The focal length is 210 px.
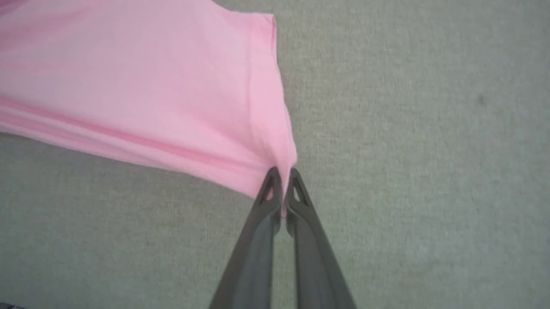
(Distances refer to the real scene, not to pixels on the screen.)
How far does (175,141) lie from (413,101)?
17.8 centimetres

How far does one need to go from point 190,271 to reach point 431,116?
212 millimetres

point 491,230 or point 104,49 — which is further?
point 104,49

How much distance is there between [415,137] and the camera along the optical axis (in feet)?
0.509

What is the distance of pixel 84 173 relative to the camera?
0.170 m

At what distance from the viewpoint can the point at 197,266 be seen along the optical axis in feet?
0.496

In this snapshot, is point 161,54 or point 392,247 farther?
point 161,54

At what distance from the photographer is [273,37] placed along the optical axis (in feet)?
0.573

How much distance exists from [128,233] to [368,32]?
0.250m

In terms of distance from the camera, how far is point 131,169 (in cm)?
16.6

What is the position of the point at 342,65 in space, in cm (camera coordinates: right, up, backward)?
(5.3, 7.1, -16.9)

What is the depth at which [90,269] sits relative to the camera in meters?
0.158

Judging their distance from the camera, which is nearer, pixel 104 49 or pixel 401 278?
pixel 401 278

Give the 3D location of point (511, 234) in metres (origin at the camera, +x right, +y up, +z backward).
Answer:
(0.162, -0.056, -0.139)

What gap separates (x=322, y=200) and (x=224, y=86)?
10.9cm

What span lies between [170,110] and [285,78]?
0.091 meters

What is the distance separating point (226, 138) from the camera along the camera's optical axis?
14.9 cm

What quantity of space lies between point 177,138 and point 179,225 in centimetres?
6.5

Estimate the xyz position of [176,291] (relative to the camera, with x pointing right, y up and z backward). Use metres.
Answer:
(-0.071, -0.099, -0.150)

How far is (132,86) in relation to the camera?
16.3 centimetres

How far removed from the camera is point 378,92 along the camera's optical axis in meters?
0.163
